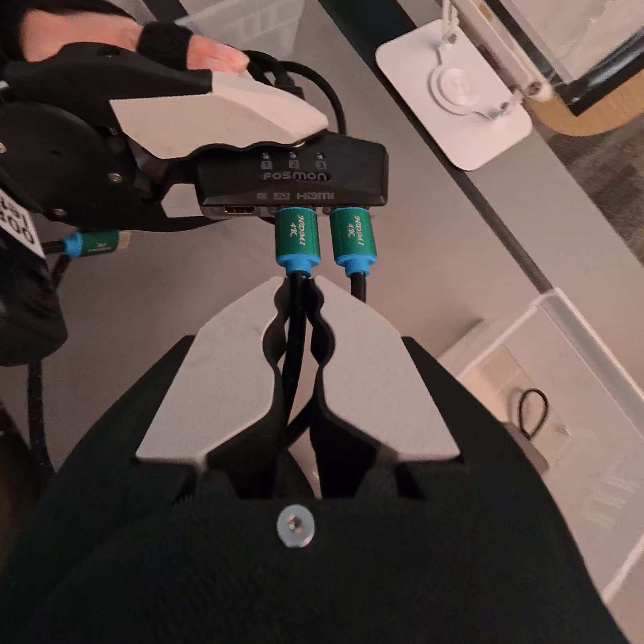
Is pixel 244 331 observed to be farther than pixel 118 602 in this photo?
Yes

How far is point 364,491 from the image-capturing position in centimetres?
6.0

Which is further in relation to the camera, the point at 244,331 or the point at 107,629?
the point at 244,331

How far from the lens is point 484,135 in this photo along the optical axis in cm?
46.9

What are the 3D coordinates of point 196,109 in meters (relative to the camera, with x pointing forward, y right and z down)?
(0.124, -0.053, -0.089)

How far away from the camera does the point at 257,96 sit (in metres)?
0.13

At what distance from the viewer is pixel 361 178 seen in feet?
0.49

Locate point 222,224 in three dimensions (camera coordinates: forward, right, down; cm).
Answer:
(36.4, -11.9, -11.6)

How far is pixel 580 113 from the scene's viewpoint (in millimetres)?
318

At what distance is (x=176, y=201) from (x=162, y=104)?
0.179 feet

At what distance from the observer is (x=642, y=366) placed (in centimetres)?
48.0

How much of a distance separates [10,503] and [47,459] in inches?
3.35

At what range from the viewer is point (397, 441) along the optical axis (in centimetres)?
7.0

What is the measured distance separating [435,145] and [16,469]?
0.65 meters

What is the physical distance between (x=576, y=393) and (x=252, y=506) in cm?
45.1

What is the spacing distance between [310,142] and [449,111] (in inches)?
16.50

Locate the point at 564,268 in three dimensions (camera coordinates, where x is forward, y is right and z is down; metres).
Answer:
(0.474, 0.337, -0.079)

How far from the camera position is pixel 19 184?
13.6 cm

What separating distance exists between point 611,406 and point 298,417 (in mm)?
395

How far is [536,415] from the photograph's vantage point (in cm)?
42.7
